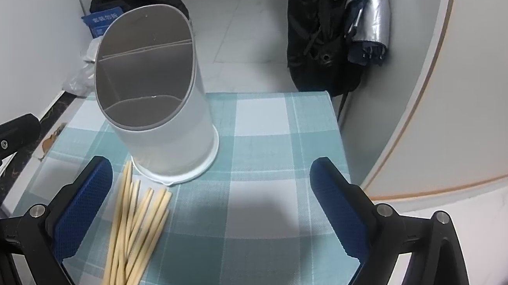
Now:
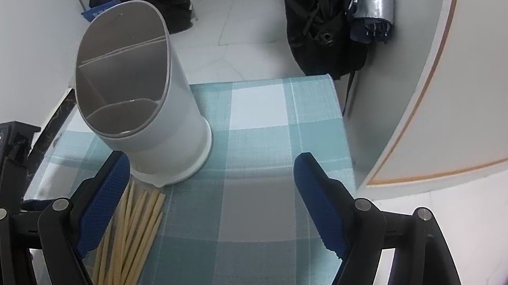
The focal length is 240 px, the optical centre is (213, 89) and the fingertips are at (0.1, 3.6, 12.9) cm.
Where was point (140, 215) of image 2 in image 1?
[145, 212]
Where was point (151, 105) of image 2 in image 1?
[174, 102]
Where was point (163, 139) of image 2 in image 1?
[177, 137]
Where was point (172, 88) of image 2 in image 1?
[194, 88]
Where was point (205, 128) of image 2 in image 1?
[213, 132]
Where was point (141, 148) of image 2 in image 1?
[155, 144]
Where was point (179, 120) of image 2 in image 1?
[196, 120]
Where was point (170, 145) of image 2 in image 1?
[183, 144]
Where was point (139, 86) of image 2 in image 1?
[160, 84]
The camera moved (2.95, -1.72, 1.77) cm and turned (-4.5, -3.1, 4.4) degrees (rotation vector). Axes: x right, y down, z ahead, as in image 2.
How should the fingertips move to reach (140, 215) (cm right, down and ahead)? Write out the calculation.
In image 1: (145, 212)
Lens distortion: too large to triangulate
Estimated depth ≈ 23.6 cm
Right of the camera ≈ -8.3 cm
Down from the camera ≈ 14.2 cm
Offset = (right, down, depth) - fingertips = (-8.3, 14.2, 23.6) - (0.1, 3.6, 12.9) = (-8.4, 10.6, 10.7) cm
Between the fingers? no
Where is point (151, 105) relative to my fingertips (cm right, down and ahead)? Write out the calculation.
In image 1: (174, 102)
Lens distortion: small
Corrected for the turn = (174, 102) rotated by (4.5, 3.1, -4.4) degrees = (188, 86)
Parallax in x = 188 - 151 = 37 px
Pixels from centre = 188 - 213 = -25 px
Depth = (focal length * move right - pixels from centre * move ahead) / parallax = (240 * 2.95 - (-25) * 1.77) / 37 = (708 - (-44.25)) / 37 = 752.25 / 37 = 20.3 cm
Right of the camera ≈ -5.4 cm
Down from the camera ≈ 1.4 cm
Offset = (right, down, depth) - fingertips = (-5.4, 1.4, 20.3) - (0.1, 3.6, 12.9) = (-5.5, -2.2, 7.4) cm
Between the fingers? no
